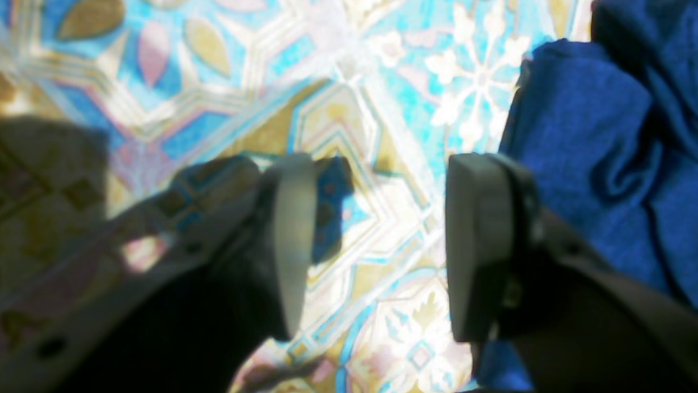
In terms of distance to the camera, which is greater: point (360, 53) or point (502, 352)? point (502, 352)
The T-shirt at (678, 156) or point (77, 20), farther from camera? the T-shirt at (678, 156)
Could you estimate how far point (538, 63) is from the camera? approximately 188 millimeters
For this image, is the camera closer to point (522, 196) or not, when compared with point (310, 299)? Answer yes or no. yes
What's the z-distance of point (199, 67) from the camera? approximately 144 millimeters
How much is the distance from the T-shirt at (678, 156) to point (522, 196)? approximately 184 millimeters
